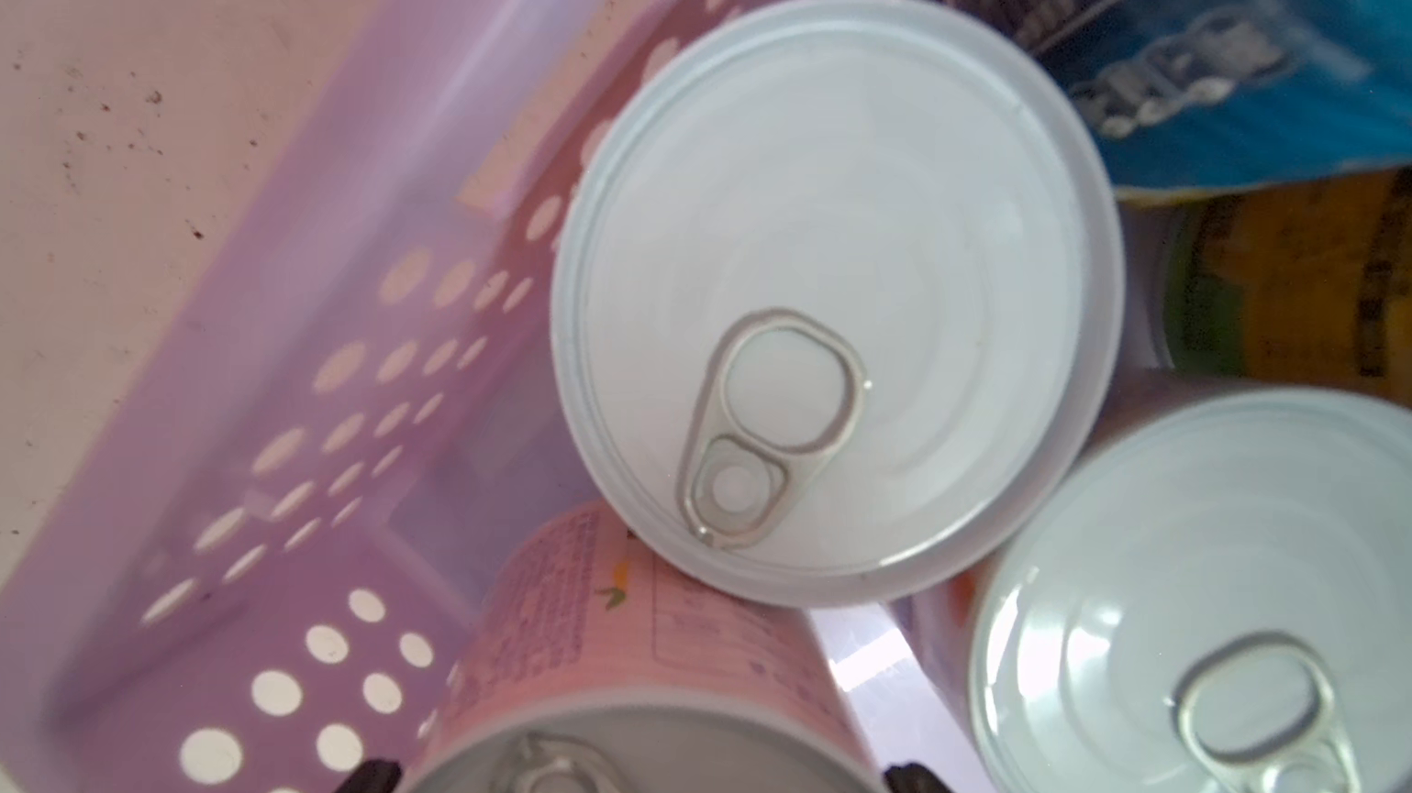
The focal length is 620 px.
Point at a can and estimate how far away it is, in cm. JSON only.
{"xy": [839, 290], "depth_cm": 8.3}
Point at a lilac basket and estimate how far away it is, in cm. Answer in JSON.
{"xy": [375, 290], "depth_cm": 7.6}
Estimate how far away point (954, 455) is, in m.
0.088
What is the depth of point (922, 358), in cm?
8.5
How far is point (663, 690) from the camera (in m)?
0.068
